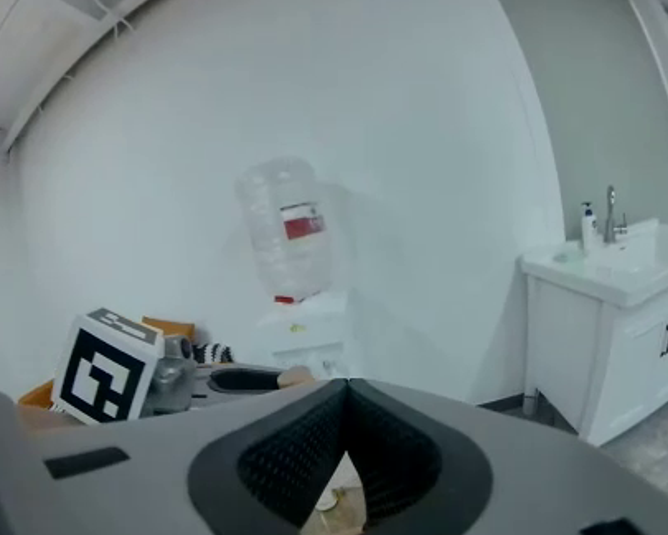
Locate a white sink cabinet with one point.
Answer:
(644, 327)

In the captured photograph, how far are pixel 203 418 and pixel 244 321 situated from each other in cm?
119.0

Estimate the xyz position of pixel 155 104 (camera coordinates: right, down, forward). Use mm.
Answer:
(-976, -862, 1040)

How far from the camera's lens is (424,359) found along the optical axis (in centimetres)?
105.2

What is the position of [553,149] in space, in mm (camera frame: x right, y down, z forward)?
(1040, -563, 860)

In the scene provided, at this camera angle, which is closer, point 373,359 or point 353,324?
point 353,324

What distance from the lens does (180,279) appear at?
1.19 m

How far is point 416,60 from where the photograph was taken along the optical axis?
811 mm

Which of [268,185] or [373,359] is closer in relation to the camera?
[268,185]

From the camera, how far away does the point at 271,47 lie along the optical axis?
893 mm

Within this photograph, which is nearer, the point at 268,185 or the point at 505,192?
the point at 268,185

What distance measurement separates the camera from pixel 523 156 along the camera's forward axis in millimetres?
812

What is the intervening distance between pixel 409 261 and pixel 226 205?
0.84 metres

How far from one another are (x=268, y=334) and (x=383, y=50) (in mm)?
1204

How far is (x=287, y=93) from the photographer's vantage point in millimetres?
929

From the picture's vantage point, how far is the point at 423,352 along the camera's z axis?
1048 mm

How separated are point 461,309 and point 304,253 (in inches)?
27.81

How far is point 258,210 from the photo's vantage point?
0.77 m
